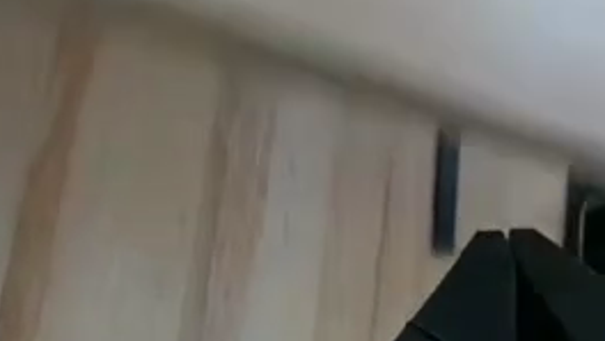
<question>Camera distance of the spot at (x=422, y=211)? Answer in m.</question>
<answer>0.280</answer>
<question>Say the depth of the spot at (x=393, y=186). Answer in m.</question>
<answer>0.272</answer>
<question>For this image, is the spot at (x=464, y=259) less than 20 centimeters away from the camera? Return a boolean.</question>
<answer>true</answer>
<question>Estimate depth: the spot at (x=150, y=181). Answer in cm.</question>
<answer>21.7</answer>
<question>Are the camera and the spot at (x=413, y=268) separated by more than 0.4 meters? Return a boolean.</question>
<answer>false</answer>
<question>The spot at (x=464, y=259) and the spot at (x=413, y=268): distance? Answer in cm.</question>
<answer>18.4</answer>
